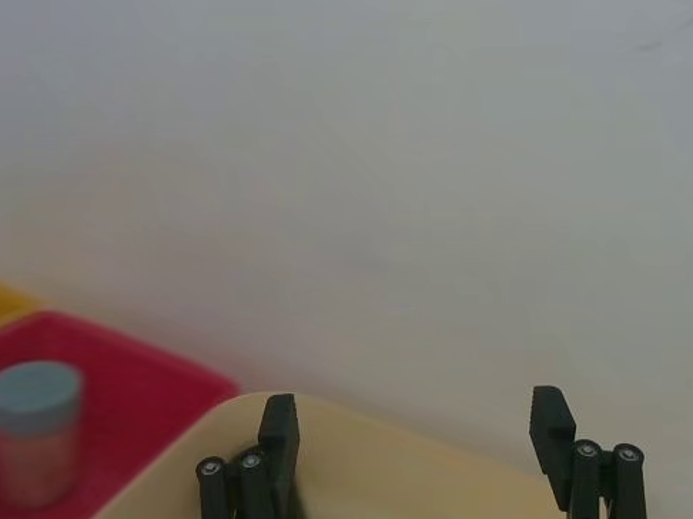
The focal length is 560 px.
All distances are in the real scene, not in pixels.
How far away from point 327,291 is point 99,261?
20.4 cm

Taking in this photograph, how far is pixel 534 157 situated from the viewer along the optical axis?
1.067 feet

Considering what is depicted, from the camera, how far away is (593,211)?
0.320 m

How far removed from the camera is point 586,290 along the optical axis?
337 mm

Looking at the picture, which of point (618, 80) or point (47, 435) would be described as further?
point (47, 435)

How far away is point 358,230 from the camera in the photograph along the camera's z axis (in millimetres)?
390

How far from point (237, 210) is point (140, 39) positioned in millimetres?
134

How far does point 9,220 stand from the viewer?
0.502m

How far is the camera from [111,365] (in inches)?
16.41

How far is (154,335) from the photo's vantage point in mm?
486

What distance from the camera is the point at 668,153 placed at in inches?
11.57

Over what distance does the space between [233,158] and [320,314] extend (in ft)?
0.423

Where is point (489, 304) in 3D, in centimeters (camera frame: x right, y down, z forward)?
(9.6, 3.0, 36.7)

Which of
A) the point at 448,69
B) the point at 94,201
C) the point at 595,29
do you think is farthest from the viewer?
the point at 94,201

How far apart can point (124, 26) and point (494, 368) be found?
35.2 cm

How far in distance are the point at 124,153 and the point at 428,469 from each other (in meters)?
0.323

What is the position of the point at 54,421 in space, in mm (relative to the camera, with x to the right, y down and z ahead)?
(-174, 97, 343)

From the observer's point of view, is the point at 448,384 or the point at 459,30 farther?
the point at 448,384

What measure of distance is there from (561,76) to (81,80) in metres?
0.342

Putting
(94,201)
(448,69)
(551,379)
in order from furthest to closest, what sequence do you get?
(94,201) > (551,379) > (448,69)

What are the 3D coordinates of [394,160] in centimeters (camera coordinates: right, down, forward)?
(3.1, -6.3, 36.2)

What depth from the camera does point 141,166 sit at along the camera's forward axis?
17.33 inches

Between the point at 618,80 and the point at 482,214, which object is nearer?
the point at 618,80
